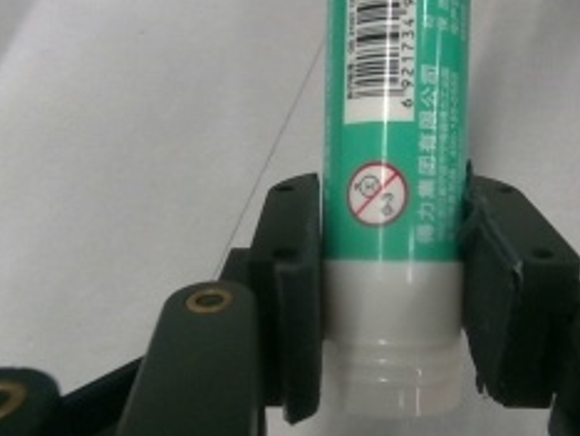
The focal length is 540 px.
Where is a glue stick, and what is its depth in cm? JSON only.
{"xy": [397, 55], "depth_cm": 7.4}
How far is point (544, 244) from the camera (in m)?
0.070
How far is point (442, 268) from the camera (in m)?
0.078
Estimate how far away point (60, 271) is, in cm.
14.3
